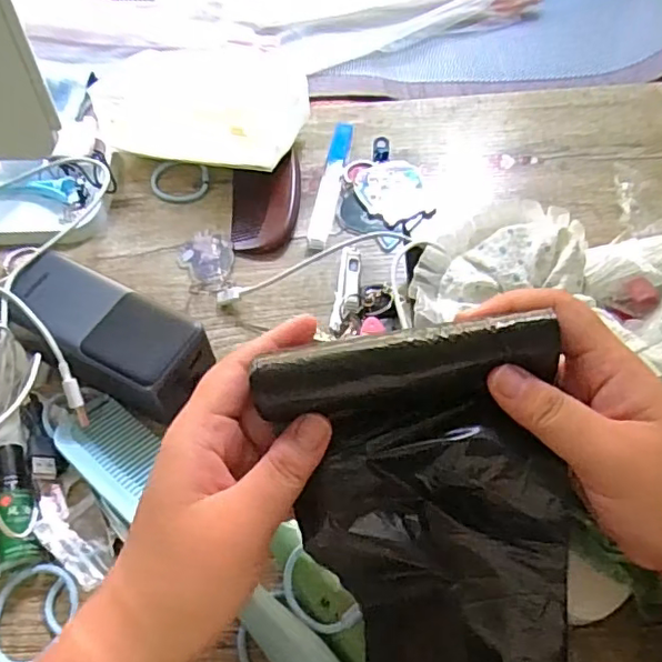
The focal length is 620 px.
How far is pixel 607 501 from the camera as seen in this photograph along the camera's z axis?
24.6 cm

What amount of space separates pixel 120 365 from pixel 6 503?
0.093m

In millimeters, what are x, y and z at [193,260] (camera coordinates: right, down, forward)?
(-99, -51, 449)

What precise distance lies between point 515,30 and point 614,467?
0.841 metres

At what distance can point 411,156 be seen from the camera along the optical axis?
0.502 m

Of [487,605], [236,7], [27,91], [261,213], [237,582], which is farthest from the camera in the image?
[236,7]

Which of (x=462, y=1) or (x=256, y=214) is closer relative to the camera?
(x=256, y=214)

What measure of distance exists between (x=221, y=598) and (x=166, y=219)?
12.39 inches

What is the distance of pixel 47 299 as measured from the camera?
14.66 inches

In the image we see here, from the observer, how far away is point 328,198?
18.55 inches

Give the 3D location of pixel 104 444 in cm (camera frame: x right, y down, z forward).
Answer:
(-13.4, 6.7, 36.8)

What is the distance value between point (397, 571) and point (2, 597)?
21.3 centimetres

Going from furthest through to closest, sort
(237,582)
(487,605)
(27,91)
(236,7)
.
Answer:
(236,7) > (27,91) > (487,605) > (237,582)

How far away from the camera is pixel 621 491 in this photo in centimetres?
24.1

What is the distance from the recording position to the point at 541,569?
0.273 meters

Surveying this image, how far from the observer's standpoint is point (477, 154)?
0.498 meters

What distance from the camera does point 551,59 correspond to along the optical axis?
0.875 m

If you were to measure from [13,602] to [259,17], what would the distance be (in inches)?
30.22

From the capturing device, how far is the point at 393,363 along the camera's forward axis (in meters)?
0.258

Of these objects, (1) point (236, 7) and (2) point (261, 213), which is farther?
(1) point (236, 7)

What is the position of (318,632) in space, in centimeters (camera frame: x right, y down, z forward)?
(-0.6, 14.5, 29.8)

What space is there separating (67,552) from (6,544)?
0.105 ft

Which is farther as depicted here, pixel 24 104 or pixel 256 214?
pixel 256 214
